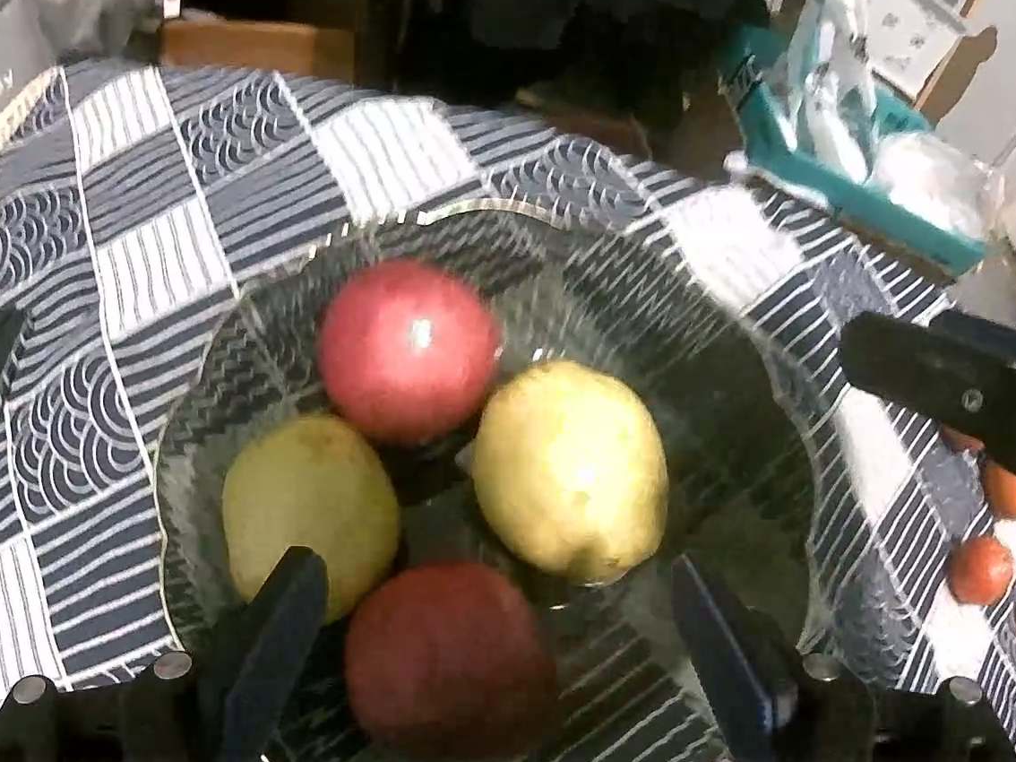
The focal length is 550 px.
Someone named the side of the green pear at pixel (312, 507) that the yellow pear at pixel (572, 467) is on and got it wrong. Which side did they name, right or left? left
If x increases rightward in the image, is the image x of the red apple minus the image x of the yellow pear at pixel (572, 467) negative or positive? negative
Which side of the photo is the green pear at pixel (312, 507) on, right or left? left
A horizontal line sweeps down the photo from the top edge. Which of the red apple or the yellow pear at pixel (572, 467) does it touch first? the red apple
